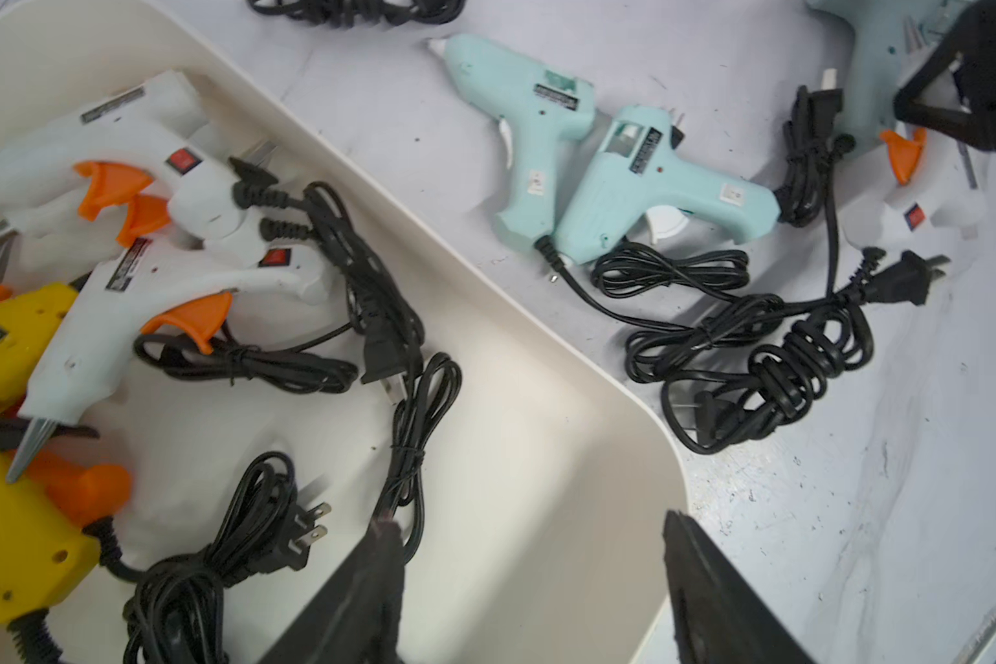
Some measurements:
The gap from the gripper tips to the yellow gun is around 21 cm.
